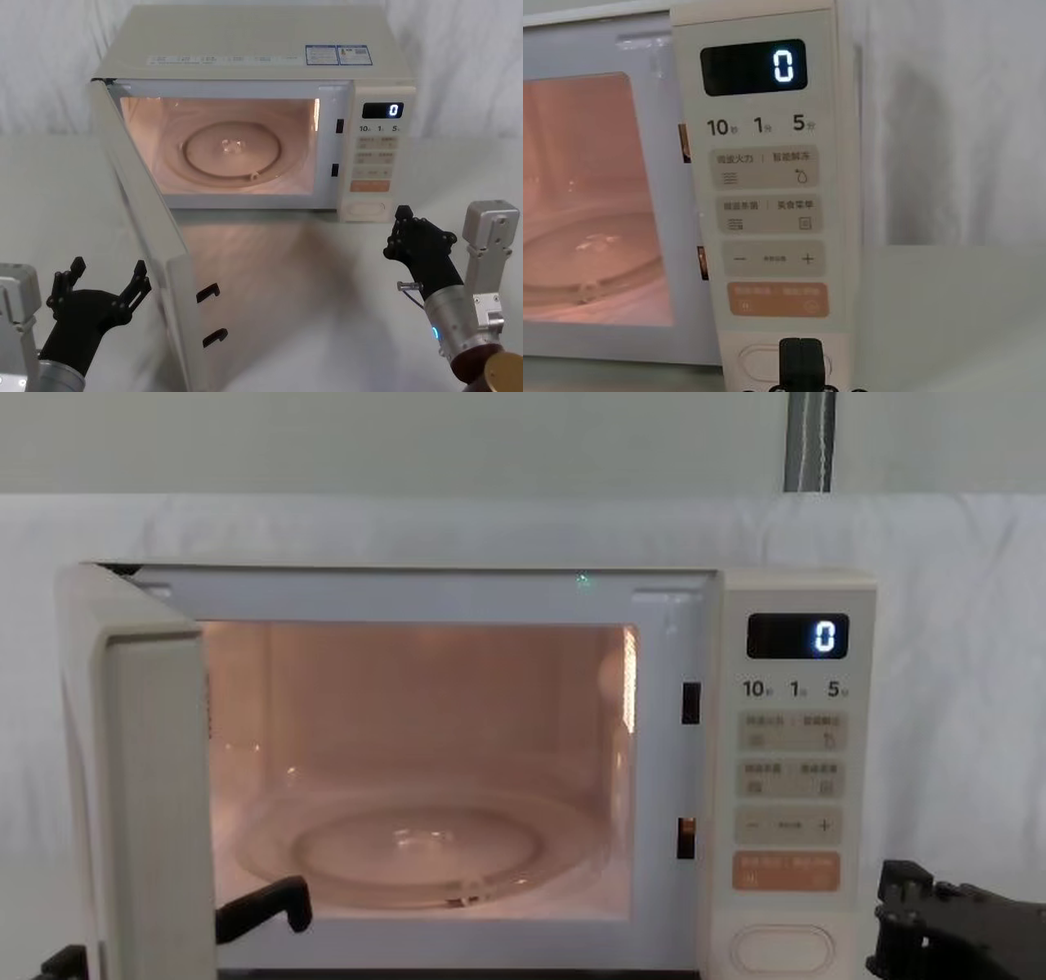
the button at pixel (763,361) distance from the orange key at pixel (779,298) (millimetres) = 47
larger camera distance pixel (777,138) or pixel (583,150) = pixel (583,150)
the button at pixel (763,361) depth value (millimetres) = 277
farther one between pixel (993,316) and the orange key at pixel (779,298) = pixel (993,316)
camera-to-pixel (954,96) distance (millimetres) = 528
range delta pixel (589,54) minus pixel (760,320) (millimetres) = -38
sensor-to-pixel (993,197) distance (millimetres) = 559
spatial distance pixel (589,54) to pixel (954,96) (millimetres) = 424
